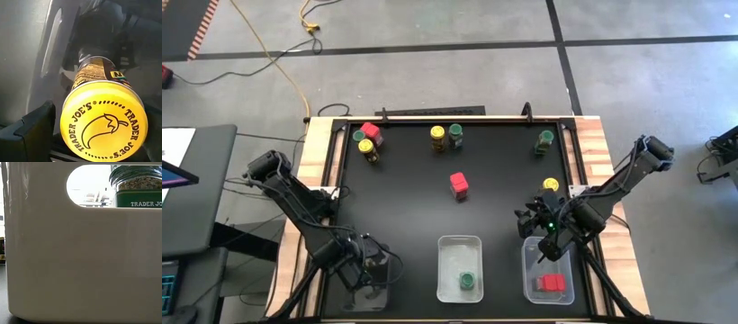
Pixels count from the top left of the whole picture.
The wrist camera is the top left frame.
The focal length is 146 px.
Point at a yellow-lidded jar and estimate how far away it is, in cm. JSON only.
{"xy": [103, 123], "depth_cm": 7.7}
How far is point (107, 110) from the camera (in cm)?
7.5
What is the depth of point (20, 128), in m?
0.064
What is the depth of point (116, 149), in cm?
8.2
